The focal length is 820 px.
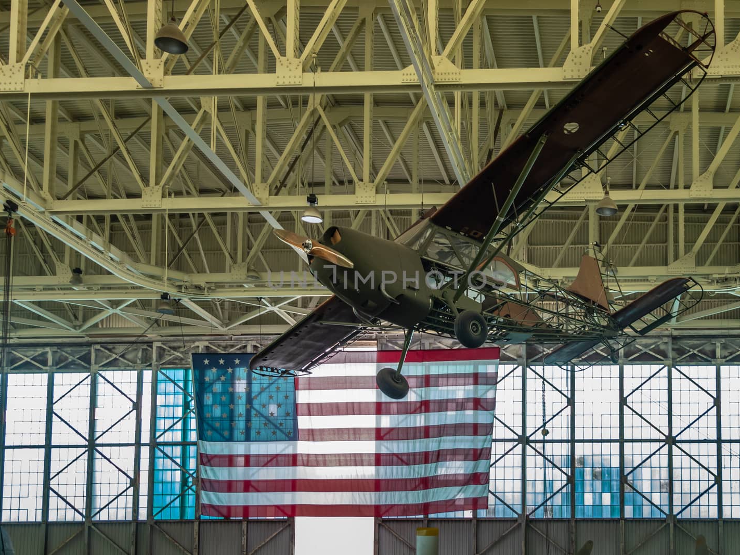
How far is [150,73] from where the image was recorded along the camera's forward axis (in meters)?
10.5

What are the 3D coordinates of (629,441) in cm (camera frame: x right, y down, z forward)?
(896, 566, 2831)

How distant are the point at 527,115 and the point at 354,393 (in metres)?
11.7

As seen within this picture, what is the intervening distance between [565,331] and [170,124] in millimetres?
11929

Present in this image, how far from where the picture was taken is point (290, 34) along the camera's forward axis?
10.4 meters

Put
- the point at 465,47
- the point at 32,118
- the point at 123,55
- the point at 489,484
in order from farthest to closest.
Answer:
the point at 489,484, the point at 32,118, the point at 465,47, the point at 123,55

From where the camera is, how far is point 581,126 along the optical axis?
10141 millimetres

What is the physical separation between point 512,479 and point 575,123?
20.9 m

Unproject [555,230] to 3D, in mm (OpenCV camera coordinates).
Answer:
(6372, -1624, 28183)

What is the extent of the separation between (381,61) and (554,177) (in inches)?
358

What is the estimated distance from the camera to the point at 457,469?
23988 millimetres

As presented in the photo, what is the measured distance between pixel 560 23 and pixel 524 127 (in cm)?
515

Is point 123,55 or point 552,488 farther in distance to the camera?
point 552,488

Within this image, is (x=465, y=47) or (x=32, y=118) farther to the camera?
(x=32, y=118)

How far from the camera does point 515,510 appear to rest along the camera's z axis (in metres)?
28.7

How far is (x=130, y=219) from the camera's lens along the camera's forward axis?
78.9ft

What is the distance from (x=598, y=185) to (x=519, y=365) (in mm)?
15311

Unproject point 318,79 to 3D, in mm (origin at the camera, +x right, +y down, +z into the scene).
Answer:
(-644, -2475, 10342)

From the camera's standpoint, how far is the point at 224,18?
1745 cm

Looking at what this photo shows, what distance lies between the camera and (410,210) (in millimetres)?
28292

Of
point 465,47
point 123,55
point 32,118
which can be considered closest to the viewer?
point 123,55

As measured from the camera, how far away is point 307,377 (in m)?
24.9

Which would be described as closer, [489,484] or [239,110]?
[239,110]
